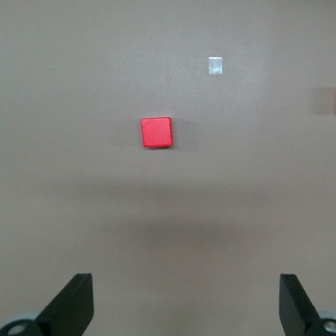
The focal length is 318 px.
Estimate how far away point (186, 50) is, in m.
0.560
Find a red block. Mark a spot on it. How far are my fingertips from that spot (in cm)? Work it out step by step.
Where the fingertips would meet: pixel (187, 281), depth ≈ 16.4 cm
Red block: pixel (156, 133), depth ≈ 53.1 cm
Ahead = object depth - fingertip depth = 53.1 - 16.4 = 36.7 cm
Right of the fingertips ≈ -7.4 cm
Down from the fingertips ≈ -10.9 cm
Distance = √(ahead² + right² + down²) = √(36.7² + (-7.4)² + (-10.9)²) = 39.0 cm
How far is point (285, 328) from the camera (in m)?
0.137
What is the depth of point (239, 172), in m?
0.596
